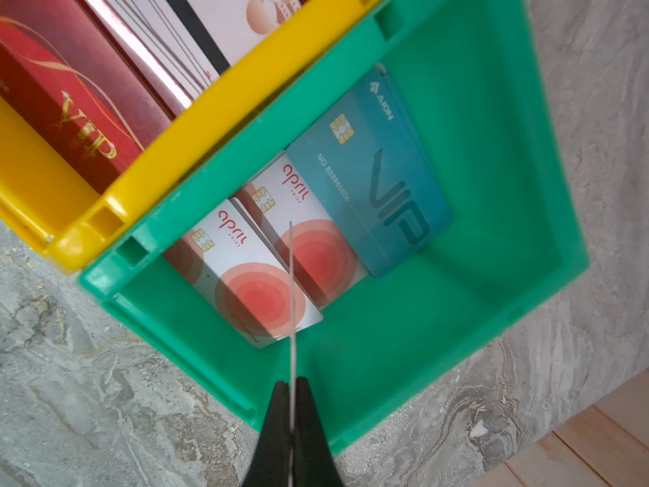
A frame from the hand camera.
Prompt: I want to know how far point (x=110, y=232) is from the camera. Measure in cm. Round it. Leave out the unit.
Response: 7

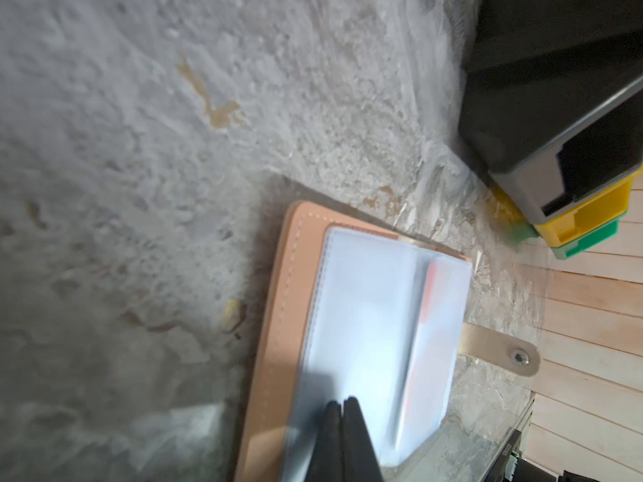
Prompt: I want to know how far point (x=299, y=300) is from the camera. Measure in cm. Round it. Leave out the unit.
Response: 8

